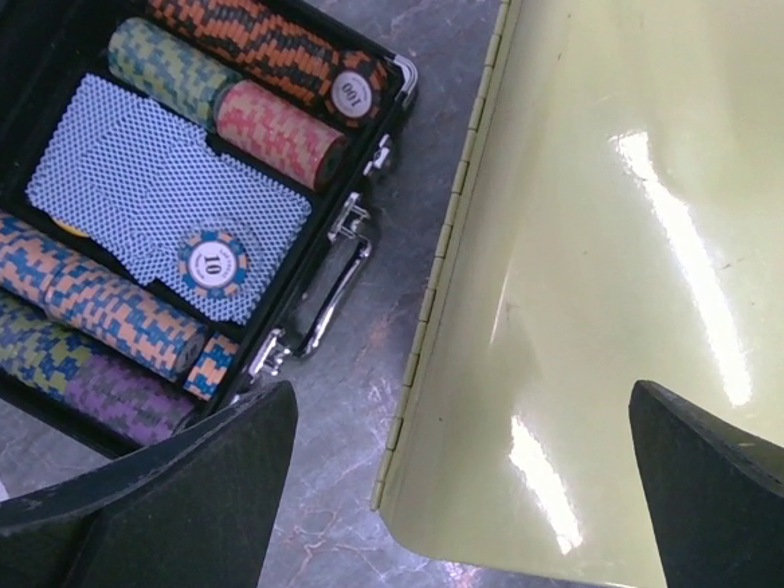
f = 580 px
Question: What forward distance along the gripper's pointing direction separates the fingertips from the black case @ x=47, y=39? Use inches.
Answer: About 11.0 inches, forward only.

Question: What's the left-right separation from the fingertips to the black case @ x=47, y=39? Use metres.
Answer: Probably 0.255 metres to the left.

